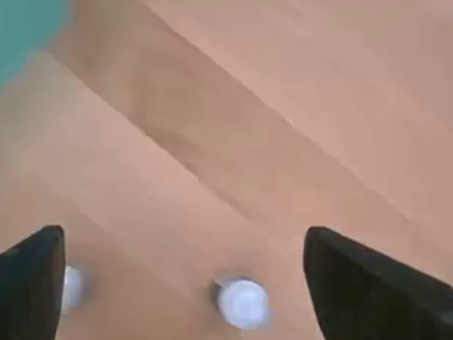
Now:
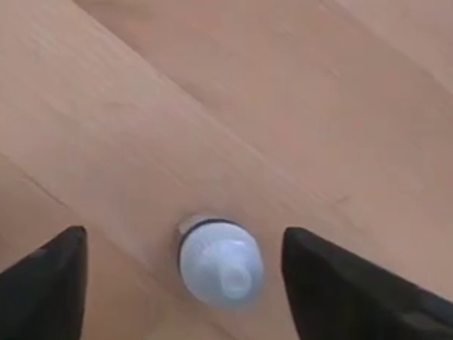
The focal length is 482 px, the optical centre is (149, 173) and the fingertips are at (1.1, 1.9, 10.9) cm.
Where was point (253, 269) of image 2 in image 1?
[266, 307]
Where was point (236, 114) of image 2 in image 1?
[253, 211]
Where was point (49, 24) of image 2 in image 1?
[135, 152]
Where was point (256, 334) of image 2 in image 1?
out of view
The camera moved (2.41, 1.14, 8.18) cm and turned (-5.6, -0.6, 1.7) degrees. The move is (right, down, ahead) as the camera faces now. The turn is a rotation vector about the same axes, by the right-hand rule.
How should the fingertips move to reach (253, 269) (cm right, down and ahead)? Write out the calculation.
In image 1: (266, 307)
Lens distortion: small, but there's too little parallax to triangulate reliably
Estimated depth ≈ 9.8 cm
Right of the camera = (x − centre x) × depth ÷ focal length = (253 − 149) × 9.8 ÷ 482 = 2.1 cm
Down from the camera = (y − centre y) × depth ÷ focal length = (269 − 173) × 9.8 ÷ 482 = 2.0 cm
From the fingertips = (right, down, depth) − fingertips = (2.1, 2.0, 9.8) − (1.1, 1.9, 10.9) = (1.0, 0.1, -1.1) cm
If I closed now, would that point be between the fingertips? yes
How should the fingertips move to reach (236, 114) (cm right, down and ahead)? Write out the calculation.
In image 1: (253, 211)
Lens distortion: small
Corrected for the turn = (253, 211) rotated by (5.6, 0.6, -1.7) degrees = (258, 161)
Shift in y = 161 − 114 = 47 px
Pixels from centre = 161 − 173 = -12 px
Depth = (focal length × move down − pixels from centre × move ahead) ÷ shift = (482 × 1.14 − (-12) × 8.18) ÷ 47 = (549.48 − (-98.16)) ÷ 47 = 647.64 ÷ 47 = 13.8 cm
Right of the camera = (x − centre x) × depth ÷ focal length = (236 − 149) × 13.8 ÷ 482 = 2.5 cm
Down from the camera = (y − centre y) × depth ÷ focal length = (114 − 173) × 13.8 ÷ 482 = -1.7 cm
From the fingertips = (right, down, depth) − fingertips = (2.5, -1.7, 13.8) − (1.1, 1.9, 10.9) = (1.4, -3.6, 2.9) cm
If I closed now, would that point be between the fingertips? no
